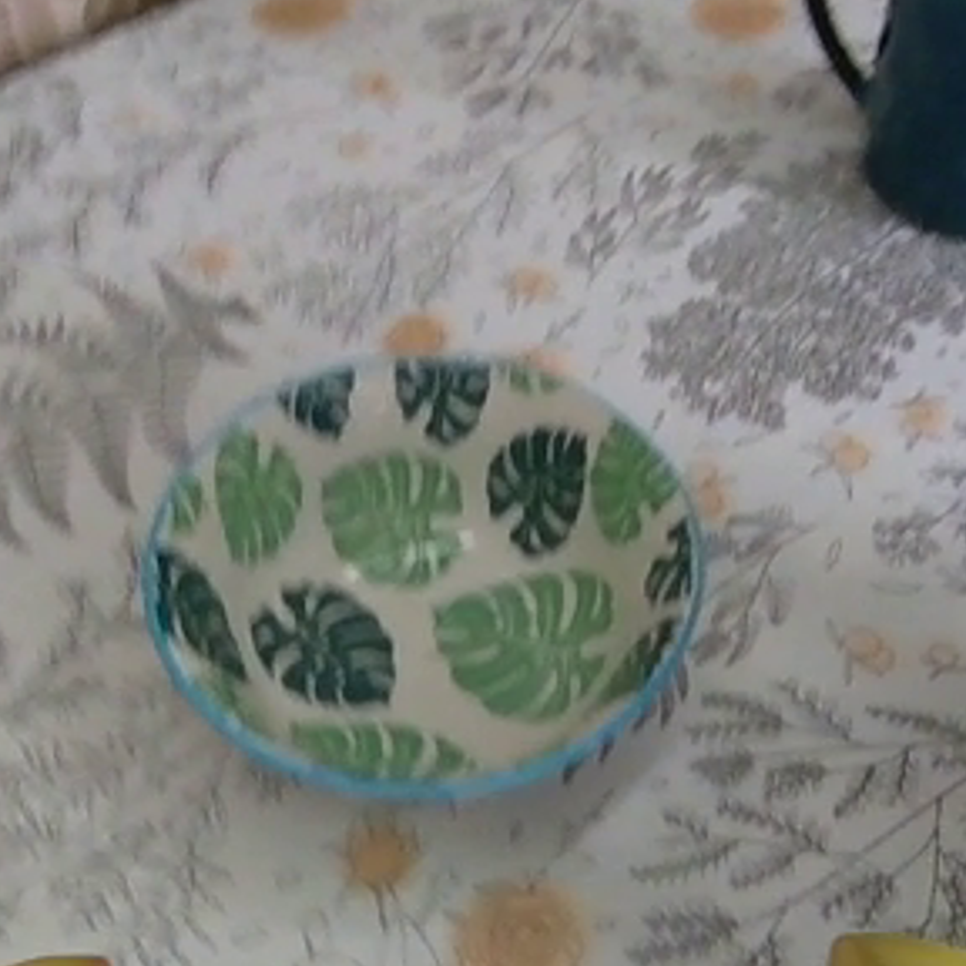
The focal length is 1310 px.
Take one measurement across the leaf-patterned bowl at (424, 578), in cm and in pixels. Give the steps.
Actual span ≈ 12.1 cm
Edge pixels: (142, 578), (702, 578)
Span in pixels = 702 − 142 = 560 px
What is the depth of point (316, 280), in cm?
43.3
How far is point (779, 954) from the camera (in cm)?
28.3
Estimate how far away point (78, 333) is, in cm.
41.7
